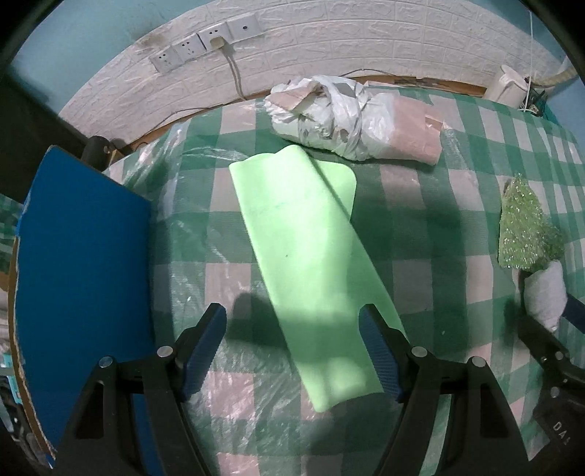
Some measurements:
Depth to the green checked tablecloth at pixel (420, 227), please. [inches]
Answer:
5.3 inches
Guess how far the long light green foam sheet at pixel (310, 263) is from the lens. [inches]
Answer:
5.2 inches
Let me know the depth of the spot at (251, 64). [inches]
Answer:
20.2 inches
